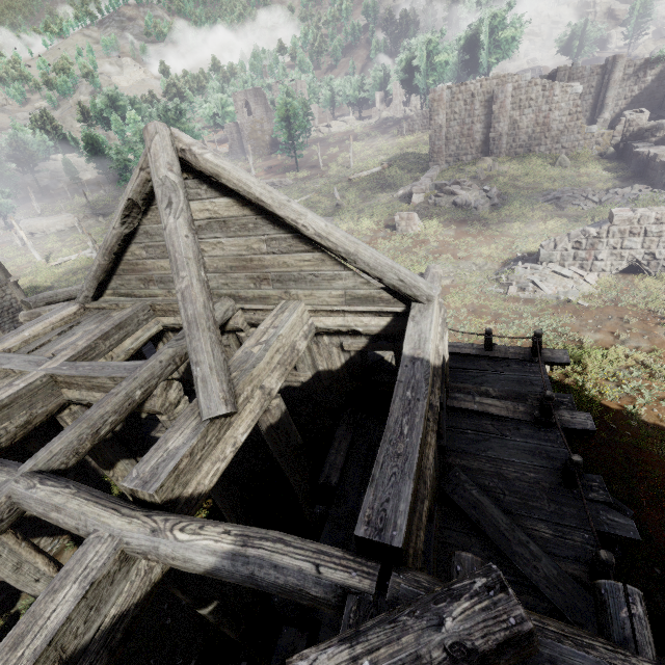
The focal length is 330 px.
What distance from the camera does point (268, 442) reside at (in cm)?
586

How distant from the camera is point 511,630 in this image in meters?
1.79

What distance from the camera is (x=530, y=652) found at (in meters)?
1.80

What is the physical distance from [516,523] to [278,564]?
468 cm

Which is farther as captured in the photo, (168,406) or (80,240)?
(80,240)

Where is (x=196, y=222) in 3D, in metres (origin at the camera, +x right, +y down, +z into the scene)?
(-2.58, -2.09, 6.33)

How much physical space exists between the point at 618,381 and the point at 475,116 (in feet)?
90.8

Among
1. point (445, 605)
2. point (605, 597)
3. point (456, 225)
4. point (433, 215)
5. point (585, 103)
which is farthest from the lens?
point (585, 103)

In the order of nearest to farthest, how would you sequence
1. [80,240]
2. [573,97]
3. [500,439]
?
[500,439] < [573,97] < [80,240]

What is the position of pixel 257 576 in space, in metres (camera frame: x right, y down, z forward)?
(-0.58, 1.86, 2.54)

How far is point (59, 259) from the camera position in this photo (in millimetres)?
34438

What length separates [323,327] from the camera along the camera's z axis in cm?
671

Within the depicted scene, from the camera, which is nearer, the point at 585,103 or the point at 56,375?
the point at 56,375

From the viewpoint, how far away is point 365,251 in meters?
5.49

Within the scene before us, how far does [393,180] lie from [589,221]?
1826 cm

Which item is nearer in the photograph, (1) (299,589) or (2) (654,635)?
(1) (299,589)

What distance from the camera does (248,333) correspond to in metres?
7.45

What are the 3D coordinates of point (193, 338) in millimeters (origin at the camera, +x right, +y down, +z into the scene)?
(-1760, 73, 4219)

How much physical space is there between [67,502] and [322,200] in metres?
31.7

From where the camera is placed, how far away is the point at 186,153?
17.8ft

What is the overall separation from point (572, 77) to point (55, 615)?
4662 centimetres

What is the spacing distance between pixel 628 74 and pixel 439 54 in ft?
91.5

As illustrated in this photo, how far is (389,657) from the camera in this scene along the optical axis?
1.76 metres
